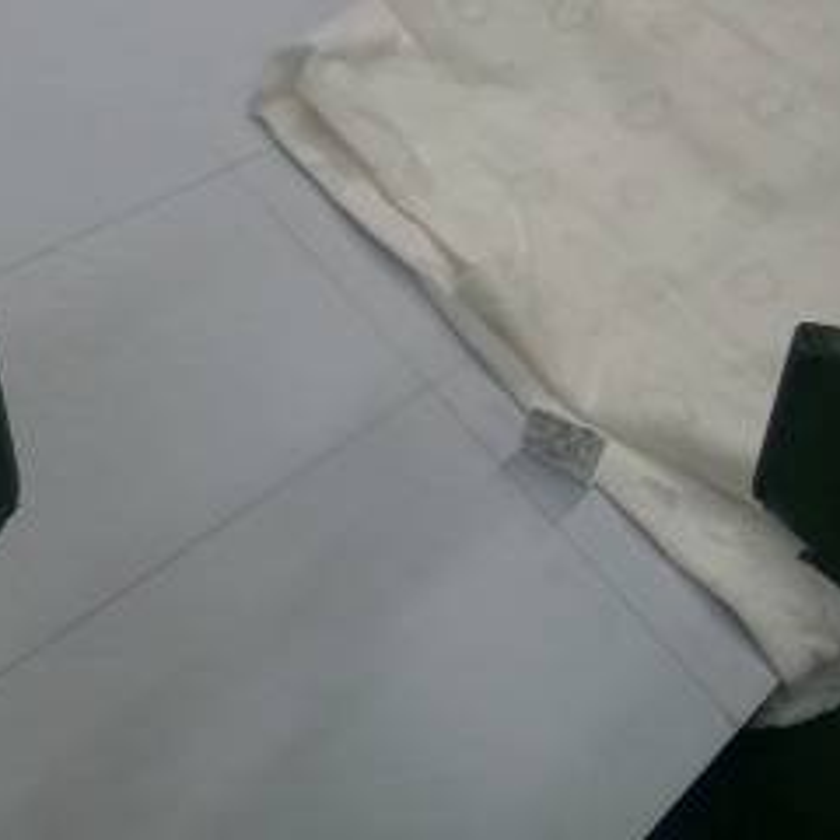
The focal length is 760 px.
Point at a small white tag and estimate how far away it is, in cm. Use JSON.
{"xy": [561, 442], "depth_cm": 18.6}
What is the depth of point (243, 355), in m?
0.200
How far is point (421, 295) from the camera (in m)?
0.217
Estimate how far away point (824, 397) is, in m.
0.076
